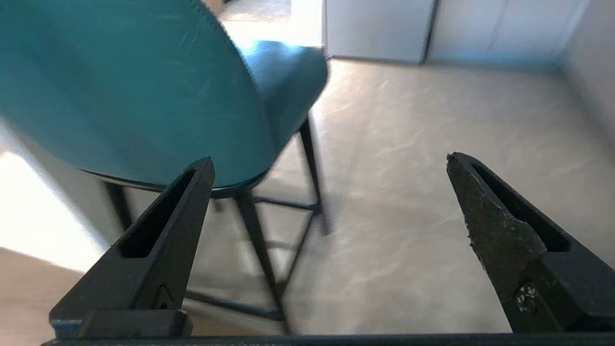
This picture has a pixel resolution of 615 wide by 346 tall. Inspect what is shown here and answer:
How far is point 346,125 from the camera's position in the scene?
1456 millimetres

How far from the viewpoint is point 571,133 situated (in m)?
1.320

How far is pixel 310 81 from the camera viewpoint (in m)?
0.520

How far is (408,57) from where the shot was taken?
1859mm

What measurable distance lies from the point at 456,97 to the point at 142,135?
63.38 inches

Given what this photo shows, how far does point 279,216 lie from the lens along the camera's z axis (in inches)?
41.86

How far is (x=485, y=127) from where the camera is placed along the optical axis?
138.6cm

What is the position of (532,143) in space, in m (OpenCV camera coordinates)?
(0.942, -0.130, 1.288)

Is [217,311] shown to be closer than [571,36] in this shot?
Yes

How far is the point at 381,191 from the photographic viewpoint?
1127mm

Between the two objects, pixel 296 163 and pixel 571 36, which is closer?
pixel 296 163

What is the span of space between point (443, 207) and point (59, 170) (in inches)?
42.23

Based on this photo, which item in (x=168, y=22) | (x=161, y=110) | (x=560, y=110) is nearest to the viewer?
(x=168, y=22)

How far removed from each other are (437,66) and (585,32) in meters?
0.673

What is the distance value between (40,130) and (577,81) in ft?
6.617

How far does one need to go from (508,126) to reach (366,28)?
95.3 centimetres

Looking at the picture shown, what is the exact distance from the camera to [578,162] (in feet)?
3.897

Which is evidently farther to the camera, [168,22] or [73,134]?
[73,134]

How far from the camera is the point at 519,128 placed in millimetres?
1366

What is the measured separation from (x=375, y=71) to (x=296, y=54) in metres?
1.419

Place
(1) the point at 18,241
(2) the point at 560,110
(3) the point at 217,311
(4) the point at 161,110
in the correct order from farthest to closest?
(2) the point at 560,110, (1) the point at 18,241, (3) the point at 217,311, (4) the point at 161,110

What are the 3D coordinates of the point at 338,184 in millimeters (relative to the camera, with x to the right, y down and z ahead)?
(113, 37, 1168)

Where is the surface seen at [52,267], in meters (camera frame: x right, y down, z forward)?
(-0.796, 0.290, 0.954)
